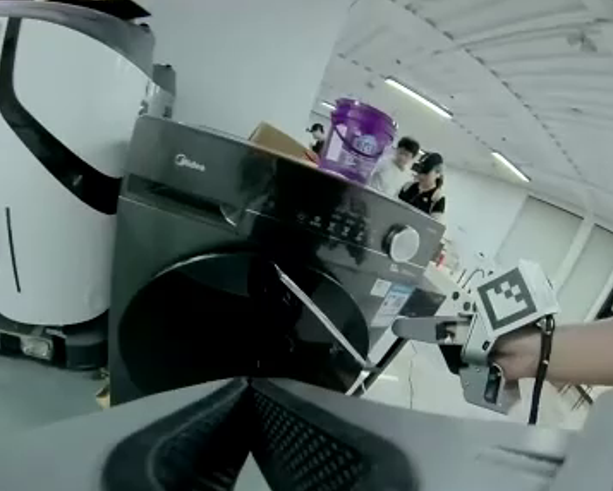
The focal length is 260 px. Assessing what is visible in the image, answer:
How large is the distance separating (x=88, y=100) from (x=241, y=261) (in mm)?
487

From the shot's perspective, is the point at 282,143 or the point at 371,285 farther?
the point at 282,143

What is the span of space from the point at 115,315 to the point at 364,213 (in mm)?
516

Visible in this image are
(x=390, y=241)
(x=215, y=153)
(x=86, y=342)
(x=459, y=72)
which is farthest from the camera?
(x=459, y=72)

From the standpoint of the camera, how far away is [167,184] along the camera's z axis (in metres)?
0.353

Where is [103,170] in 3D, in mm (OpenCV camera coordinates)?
(-469, -186, 483)

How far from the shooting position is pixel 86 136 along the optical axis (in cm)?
41.4

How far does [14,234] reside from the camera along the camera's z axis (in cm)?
36.3

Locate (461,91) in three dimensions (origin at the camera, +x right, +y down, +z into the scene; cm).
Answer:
(219.6, -207.5, 317.4)

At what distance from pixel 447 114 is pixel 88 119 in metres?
4.758

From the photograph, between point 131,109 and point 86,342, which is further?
point 86,342

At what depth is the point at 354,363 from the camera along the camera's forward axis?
1.666 feet

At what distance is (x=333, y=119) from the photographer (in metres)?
0.618

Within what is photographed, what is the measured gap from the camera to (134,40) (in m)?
0.435

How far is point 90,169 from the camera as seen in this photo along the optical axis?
0.448m

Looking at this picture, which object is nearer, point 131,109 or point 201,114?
point 131,109

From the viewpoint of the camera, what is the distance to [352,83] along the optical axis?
14.077 feet

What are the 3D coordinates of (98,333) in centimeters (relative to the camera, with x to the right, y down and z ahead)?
(-62.7, 27.7, 60.7)

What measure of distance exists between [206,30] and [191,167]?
152.8 centimetres

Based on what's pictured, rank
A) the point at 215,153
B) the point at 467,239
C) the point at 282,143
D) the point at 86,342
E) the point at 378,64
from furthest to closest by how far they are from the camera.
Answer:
the point at 467,239, the point at 378,64, the point at 282,143, the point at 86,342, the point at 215,153

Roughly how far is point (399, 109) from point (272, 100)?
3.868 metres

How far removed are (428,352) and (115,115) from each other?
291.4 centimetres

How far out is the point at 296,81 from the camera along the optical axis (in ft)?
5.253
